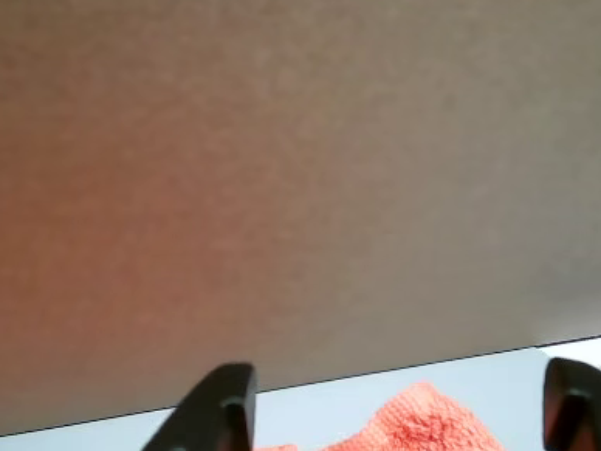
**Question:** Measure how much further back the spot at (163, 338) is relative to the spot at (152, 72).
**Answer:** 5.5 cm

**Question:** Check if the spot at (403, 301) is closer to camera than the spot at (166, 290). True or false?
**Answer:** false

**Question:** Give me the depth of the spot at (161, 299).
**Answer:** 20.3 cm

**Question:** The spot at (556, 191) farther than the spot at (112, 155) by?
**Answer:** 5.7 cm

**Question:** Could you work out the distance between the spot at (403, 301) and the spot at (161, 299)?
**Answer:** 6.2 cm

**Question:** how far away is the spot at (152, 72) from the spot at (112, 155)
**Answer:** 1.8 cm

